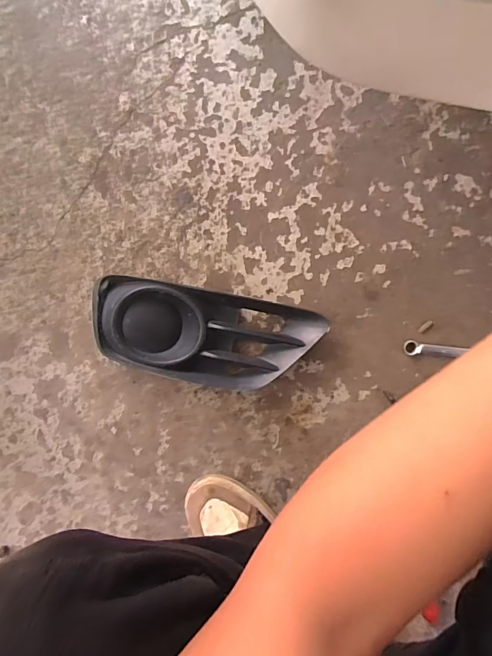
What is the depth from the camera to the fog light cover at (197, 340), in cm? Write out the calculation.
Opposite edges: (94, 288), (328, 331)
True size across the view ~ 30.3 cm
Size in pixels = sqrt((328 - 94)**2 + (331 - 288)**2) = 238 px
Focal length ~ 410 px
Distance from the camera = focal length * true size / size in pixels = 410 * 30.3 / 238 = 52.2 cm
